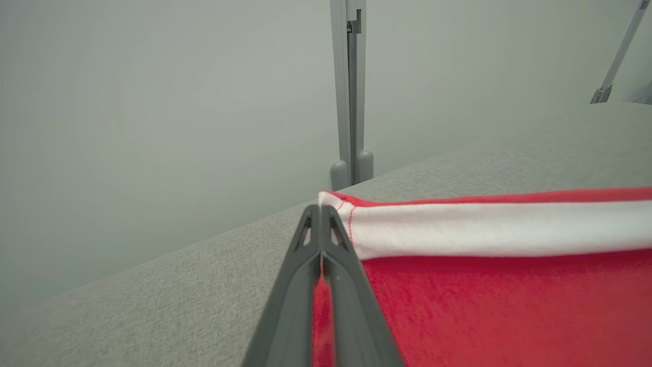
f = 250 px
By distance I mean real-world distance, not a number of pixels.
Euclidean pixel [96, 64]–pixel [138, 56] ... 1.9 in
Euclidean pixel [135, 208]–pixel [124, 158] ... 3.3 in
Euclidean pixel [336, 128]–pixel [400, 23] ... 8.6 in
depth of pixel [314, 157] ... 19.6 in
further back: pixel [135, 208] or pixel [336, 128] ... pixel [336, 128]
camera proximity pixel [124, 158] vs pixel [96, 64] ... pixel [96, 64]
